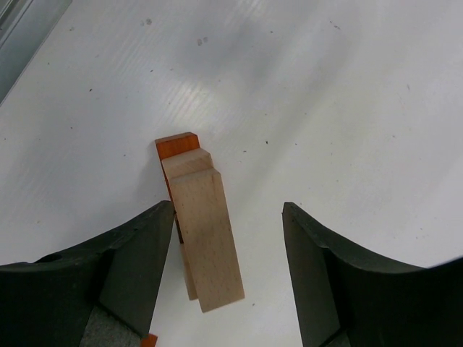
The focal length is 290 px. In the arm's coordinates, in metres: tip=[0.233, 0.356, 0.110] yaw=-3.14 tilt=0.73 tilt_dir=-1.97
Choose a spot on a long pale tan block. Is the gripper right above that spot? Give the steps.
Long pale tan block: at (198, 195)
Going straight down, the gripper lands at: (216, 197)
Gap right in the picture ≈ -0.011 m
Gap up in the picture ≈ 0.002 m
Picture right, in the arm's axes = (cos(yaw), sin(yaw)) = (cos(-3.14), sin(-3.14)) = (-1.000, -0.002)
Picture up, in the arm's axes = (-sin(yaw), cos(yaw)) = (0.002, -1.000)
Move = gap right × picture right + gap up × picture up = -0.011 × (-1.000, -0.002) + 0.002 × (0.002, -1.000) = (0.011, -0.002) m
Goal = tip + move = (0.233, 0.356) + (0.011, -0.002) = (0.244, 0.354) m
Length of the move = √(0.011² + (-0.002)²) = 0.011 m
Lined up (within 0.02 m)? 0.011 < 0.02, so yes
